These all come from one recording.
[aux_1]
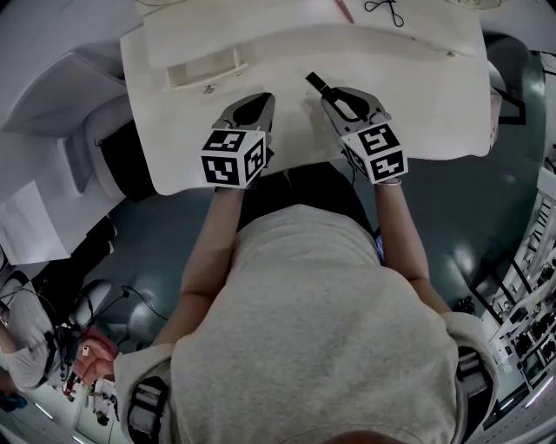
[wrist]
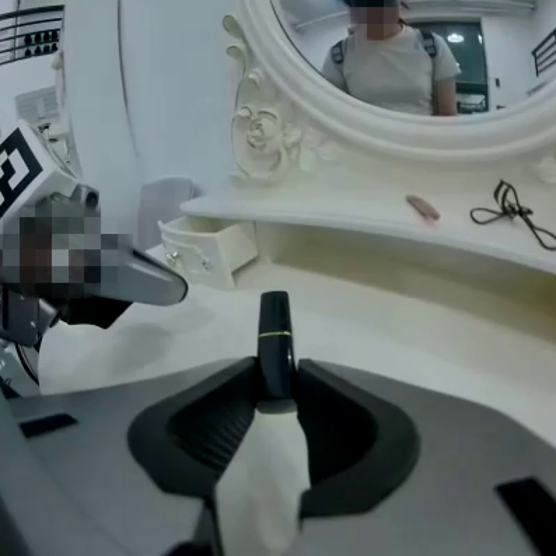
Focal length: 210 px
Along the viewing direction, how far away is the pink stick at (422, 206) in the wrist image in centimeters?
17.7 cm

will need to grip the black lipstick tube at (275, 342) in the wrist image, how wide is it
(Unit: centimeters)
2.0 cm

